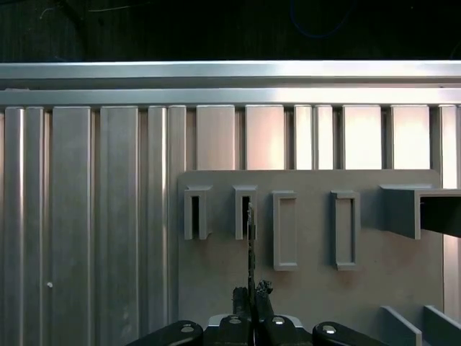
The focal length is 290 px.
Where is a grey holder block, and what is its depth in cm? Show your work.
Pixel: (285, 244)
Edges: (284, 191), (285, 270)
Apparent span = √((285 − 284)² + (270 − 191)²) = 79 px
Physical span ≈ 5.8 cm
Depth = focal length × physical span / apparent span = 290 × 5.8 / 79 = 21.3 cm
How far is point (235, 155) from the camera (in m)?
0.229
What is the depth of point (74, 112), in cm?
22.9
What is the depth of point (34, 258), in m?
0.230
